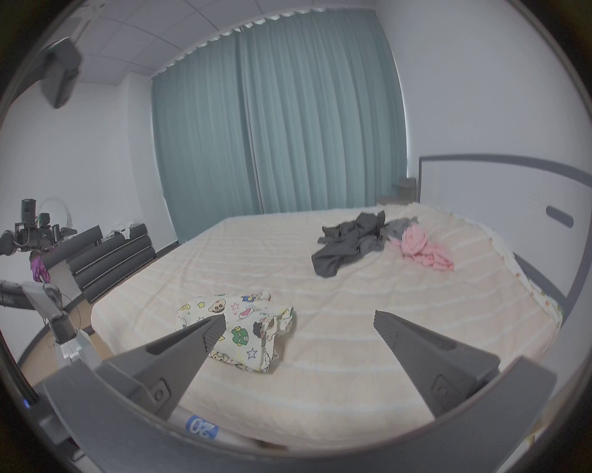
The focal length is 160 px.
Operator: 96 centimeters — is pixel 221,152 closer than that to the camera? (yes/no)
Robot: No.
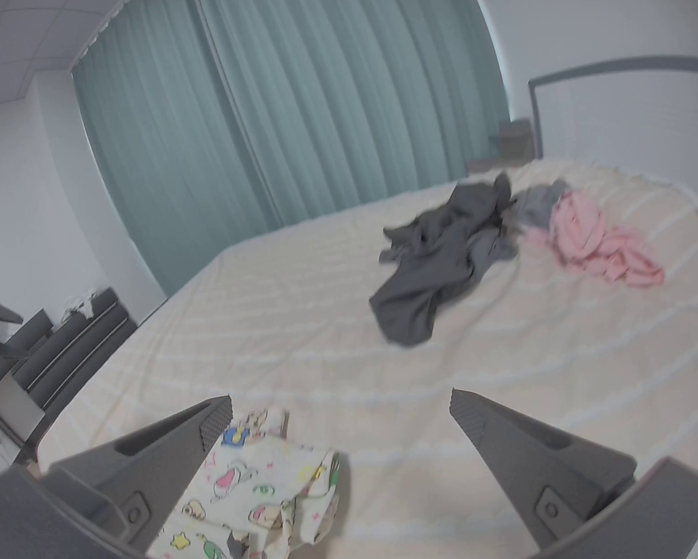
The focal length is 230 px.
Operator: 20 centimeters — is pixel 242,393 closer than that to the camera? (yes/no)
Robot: No.
